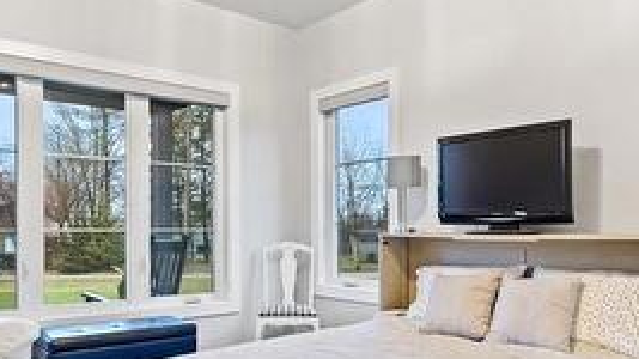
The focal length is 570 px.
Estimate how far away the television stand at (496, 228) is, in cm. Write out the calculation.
Edges: (466, 228), (525, 226)
Actual span ~ 31.0 cm
Span in the image = sqrt((525 - 466)**2 + (228 - 226)**2) = 59 px
Depth = focal length * actual span / span in the image = 570 * 31.0 / 59 = 299.5 cm
